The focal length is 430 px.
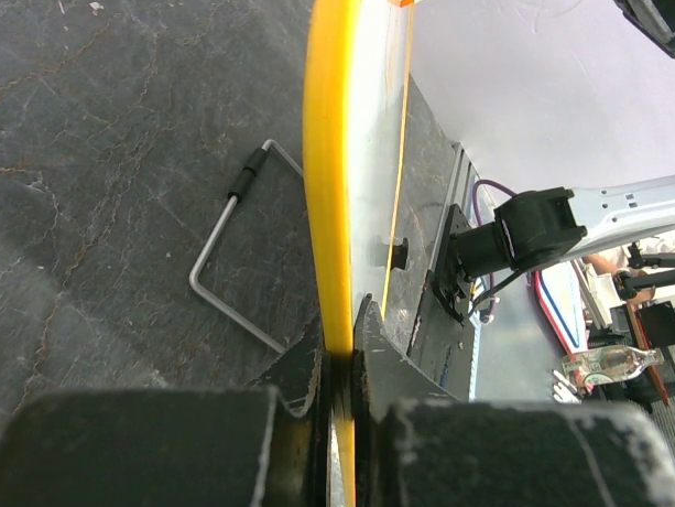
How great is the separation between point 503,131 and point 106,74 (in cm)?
67.4

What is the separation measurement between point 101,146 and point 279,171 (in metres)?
0.137

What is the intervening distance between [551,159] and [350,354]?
795 millimetres

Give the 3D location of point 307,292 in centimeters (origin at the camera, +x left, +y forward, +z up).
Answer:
(2.2, 32.3, -2.9)

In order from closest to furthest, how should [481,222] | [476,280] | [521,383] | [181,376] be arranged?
[181,376], [476,280], [521,383], [481,222]

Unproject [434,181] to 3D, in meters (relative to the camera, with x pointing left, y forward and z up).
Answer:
(-0.140, 0.620, 0.104)

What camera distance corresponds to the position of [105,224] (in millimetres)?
220

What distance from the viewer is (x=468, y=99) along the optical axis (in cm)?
73.9

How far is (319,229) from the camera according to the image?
0.072 metres

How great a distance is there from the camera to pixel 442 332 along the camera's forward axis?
47.5 cm

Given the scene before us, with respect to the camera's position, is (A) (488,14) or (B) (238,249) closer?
(B) (238,249)

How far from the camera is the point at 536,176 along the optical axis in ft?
2.606

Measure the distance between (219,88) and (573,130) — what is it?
25.25 inches

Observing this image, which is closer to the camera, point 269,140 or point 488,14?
point 269,140

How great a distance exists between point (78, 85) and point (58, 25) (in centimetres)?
3.5

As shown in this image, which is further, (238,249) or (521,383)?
(521,383)

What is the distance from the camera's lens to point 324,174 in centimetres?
6.4

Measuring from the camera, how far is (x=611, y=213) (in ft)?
1.491

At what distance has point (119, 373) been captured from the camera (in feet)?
0.663

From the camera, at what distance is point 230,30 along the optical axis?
1.159 feet

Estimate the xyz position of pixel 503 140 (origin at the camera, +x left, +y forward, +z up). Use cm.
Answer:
(-29.9, 76.7, 20.3)

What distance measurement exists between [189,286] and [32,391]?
0.090 meters

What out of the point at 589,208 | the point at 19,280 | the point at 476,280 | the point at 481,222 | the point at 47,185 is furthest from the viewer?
the point at 481,222
